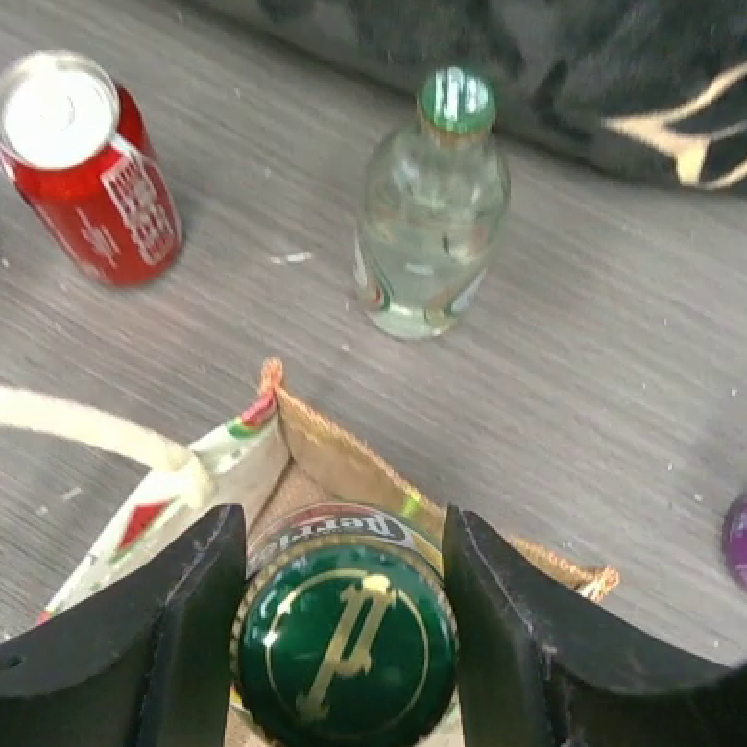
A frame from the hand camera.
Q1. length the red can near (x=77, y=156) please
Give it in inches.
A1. About 4.5 in, I think.

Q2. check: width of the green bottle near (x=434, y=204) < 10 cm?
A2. yes

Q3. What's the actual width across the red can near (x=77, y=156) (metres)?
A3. Looks like 0.059 m.

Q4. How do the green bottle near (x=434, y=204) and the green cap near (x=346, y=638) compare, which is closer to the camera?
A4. The green cap, I think.

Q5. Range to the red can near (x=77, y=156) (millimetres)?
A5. The red can near (x=77, y=156) sits about 308 mm away.

